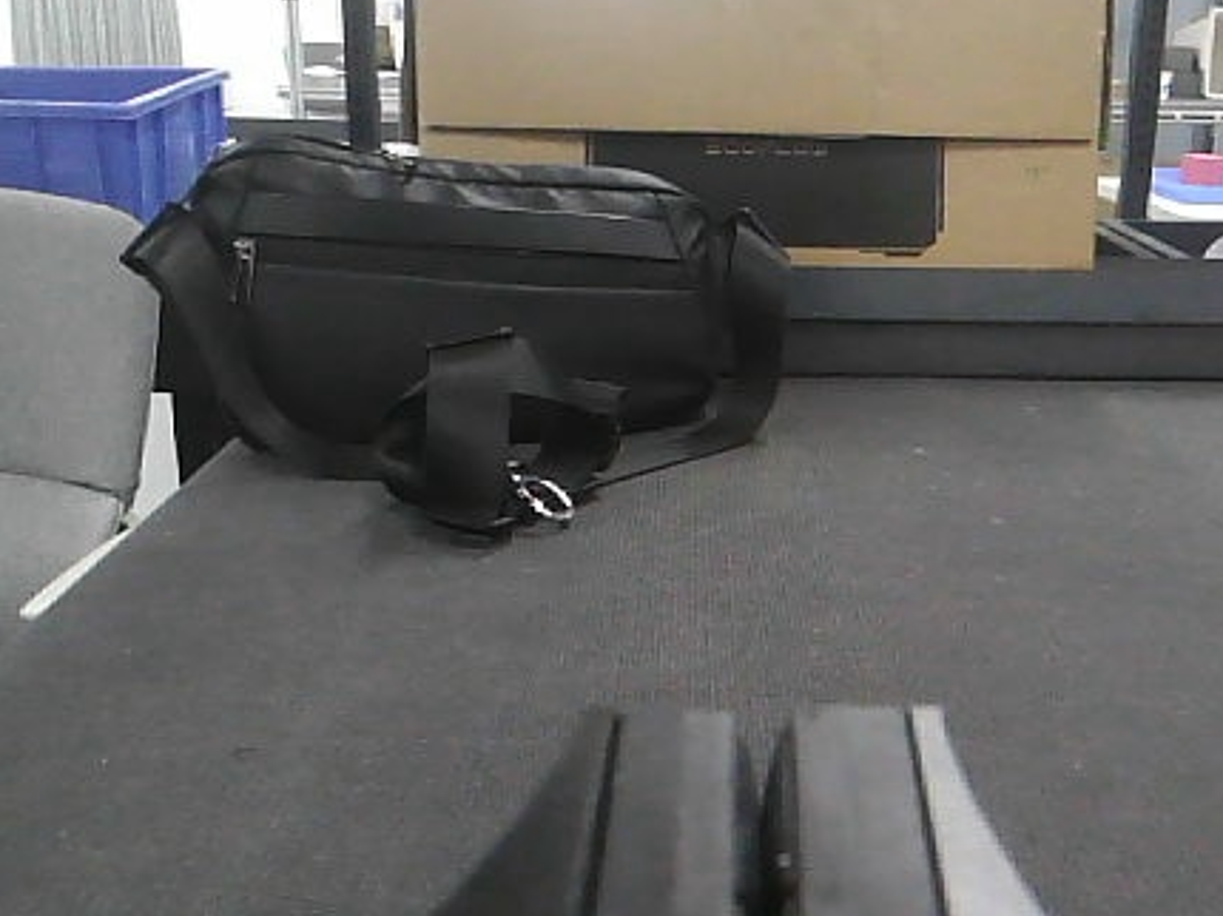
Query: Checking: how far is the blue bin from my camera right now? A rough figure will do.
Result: I'd estimate 141 cm.
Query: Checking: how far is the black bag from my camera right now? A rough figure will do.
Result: I'd estimate 76 cm.
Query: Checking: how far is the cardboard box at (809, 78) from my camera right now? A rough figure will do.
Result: I'd estimate 90 cm.
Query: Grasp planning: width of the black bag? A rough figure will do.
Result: Something like 33 cm.
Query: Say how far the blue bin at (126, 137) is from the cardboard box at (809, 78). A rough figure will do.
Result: Looks like 82 cm.
